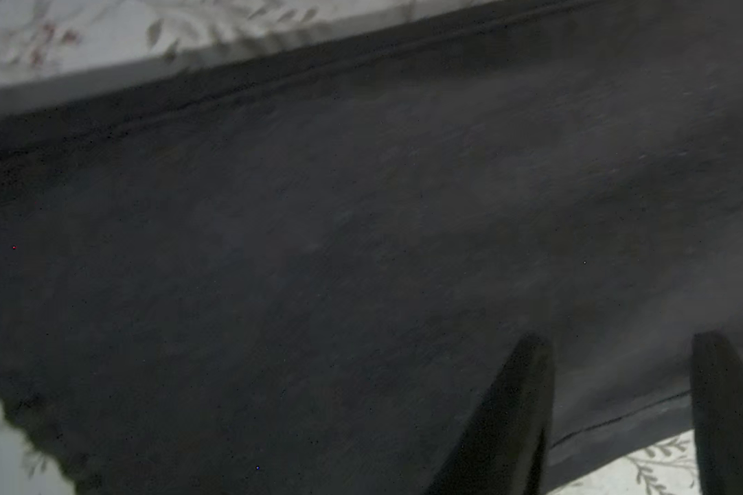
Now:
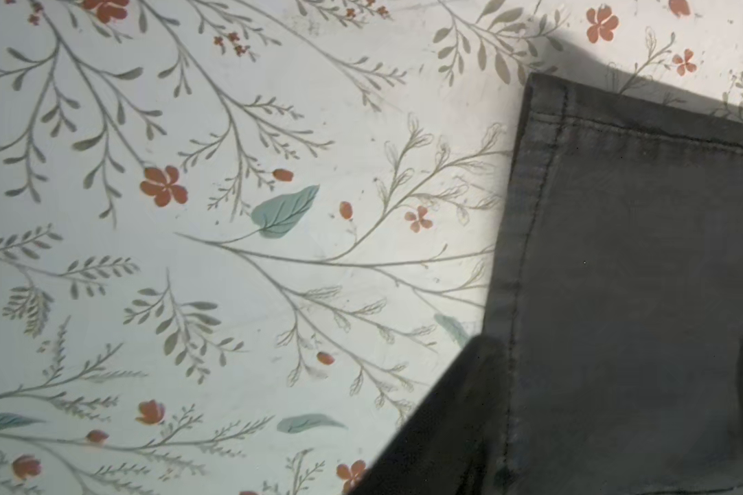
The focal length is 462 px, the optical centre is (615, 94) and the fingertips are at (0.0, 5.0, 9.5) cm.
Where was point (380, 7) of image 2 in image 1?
[64, 33]
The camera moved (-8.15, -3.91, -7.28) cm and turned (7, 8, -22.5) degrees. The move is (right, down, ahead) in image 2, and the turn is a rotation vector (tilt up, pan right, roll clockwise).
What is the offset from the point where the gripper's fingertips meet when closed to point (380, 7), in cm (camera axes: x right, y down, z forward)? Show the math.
Match in image 1: (64, 33)
Lens distortion: small
Corrected for the turn = (64, 33) rotated by (-7, -8, 22.5) degrees = (-23, -168)
Parallax in x = -23 − 380 = -403 px
Pixels from centre = -23 − 615 = -638 px
Depth = (focal length × move right − pixels from centre × move ahead) / parallax = (462 × (-8.15) − (-638) × (-7.28)) / (-403) = (-3765.3 − 4644.64) / (-403) = -8409.94 / (-403) = 20.9 cm
Right of the camera ≈ -10.7 cm
Down from the camera ≈ -3.7 cm
Offset = (right, down, depth) − fingertips = (-10.7, -3.7, 20.9) − (0.0, 5.0, 9.5) = (-10.7, -8.7, 11.4) cm
Between the fingers? no
